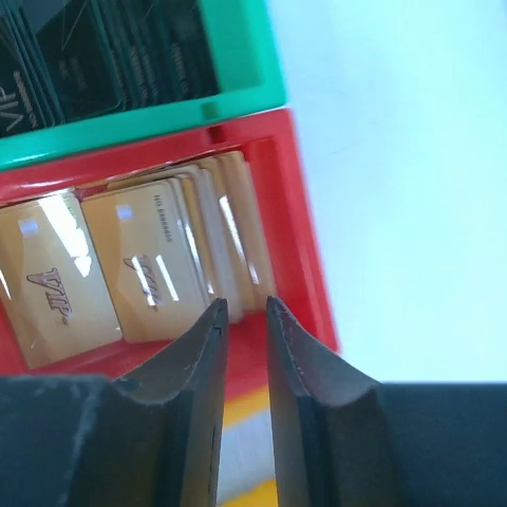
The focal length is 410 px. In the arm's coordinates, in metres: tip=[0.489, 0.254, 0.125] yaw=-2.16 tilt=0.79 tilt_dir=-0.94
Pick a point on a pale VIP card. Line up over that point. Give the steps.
Pale VIP card: pixel (34, 245)
Where the gripper would land: (200, 270)
Gap right in the picture ≈ -0.084 m
Gap up in the picture ≈ 0.015 m
Picture right, in the arm's axes = (cos(yaw), sin(yaw)) = (cos(-2.16), sin(-2.16)) = (-0.556, -0.831)
Picture up, in the arm's axes = (-sin(yaw), cos(yaw)) = (0.831, -0.556)
Move = gap right · picture right + gap up · picture up = -0.084 · (-0.556, -0.831) + 0.015 · (0.831, -0.556) = (0.059, 0.061) m
Target = tip + move = (0.489, 0.254) + (0.059, 0.061) = (0.548, 0.315) m
Distance to move = √(0.059² + 0.061²) = 0.085 m
Lined up already (within 0.02 m)? 0.085 ≥ 0.02, so no
